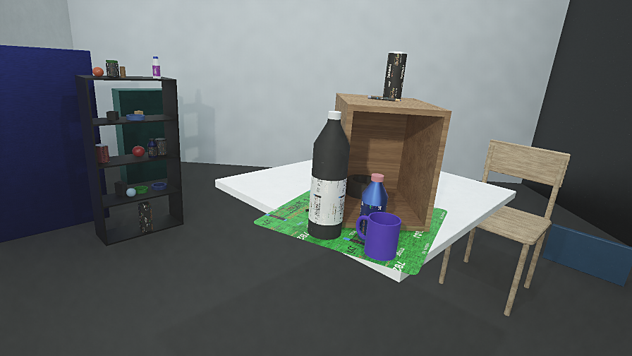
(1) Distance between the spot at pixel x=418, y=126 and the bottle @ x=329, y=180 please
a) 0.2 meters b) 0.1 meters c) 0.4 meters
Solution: c)
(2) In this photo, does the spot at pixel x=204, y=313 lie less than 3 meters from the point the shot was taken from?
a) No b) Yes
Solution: b)
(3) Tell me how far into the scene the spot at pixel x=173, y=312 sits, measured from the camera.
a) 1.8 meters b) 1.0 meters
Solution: a)
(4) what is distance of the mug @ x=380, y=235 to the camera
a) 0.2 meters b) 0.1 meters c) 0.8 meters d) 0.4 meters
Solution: c)
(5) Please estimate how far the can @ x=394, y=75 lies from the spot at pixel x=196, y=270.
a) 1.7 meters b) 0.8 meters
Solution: a)
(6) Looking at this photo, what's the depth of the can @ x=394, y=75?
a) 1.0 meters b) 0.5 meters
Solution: a)
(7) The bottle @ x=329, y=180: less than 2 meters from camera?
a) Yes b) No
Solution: a)
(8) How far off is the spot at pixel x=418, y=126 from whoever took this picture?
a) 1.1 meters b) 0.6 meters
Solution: a)
